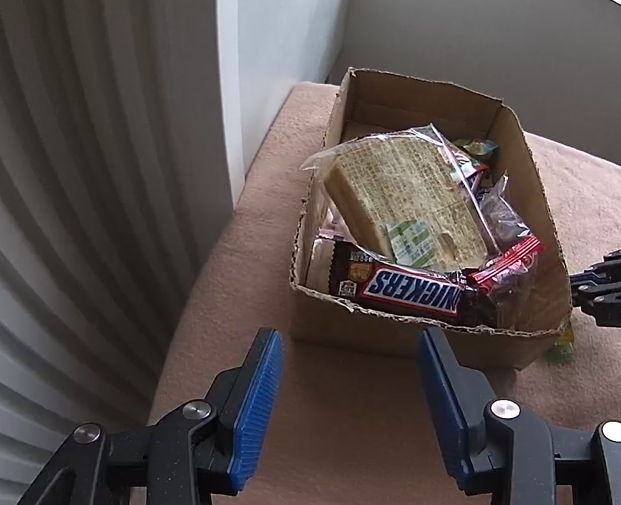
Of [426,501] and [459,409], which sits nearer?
[459,409]

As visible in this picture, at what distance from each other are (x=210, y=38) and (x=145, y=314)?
37.1 cm

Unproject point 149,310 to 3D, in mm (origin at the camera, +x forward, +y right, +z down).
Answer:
(466, -212, 77)

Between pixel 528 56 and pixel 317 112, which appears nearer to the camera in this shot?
pixel 317 112

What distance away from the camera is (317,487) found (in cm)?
18.4

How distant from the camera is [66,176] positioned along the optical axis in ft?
0.859

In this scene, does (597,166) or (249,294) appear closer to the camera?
(249,294)

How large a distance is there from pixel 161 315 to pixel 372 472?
1.290 feet

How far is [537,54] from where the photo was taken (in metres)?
0.666

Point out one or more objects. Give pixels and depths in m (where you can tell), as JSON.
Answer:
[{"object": "wafer pack", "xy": [408, 205], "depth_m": 0.226}, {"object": "cardboard box", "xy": [408, 335]}]

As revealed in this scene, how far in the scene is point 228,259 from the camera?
0.911 ft

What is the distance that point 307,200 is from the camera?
8.83 inches

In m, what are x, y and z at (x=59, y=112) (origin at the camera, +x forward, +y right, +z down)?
(0.230, -0.193, -0.102)

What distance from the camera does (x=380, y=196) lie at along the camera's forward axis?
0.738 ft

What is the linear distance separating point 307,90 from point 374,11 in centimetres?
45.9

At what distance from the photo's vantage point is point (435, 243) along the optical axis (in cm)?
22.5

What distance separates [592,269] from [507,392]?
0.116 meters

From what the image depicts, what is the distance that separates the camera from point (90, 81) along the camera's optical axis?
0.226 metres
